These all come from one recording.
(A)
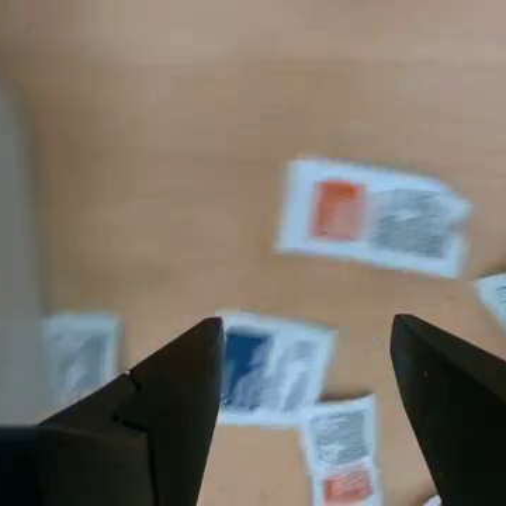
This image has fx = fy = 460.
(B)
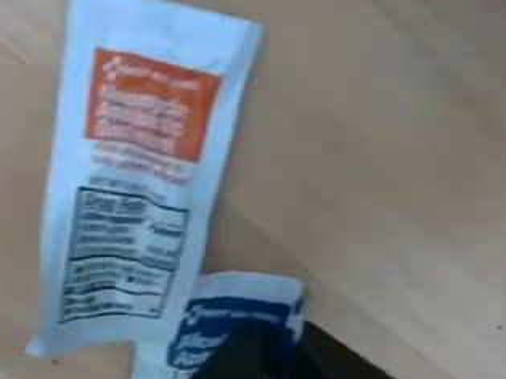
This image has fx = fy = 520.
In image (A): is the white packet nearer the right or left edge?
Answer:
right
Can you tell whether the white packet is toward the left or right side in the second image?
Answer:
left
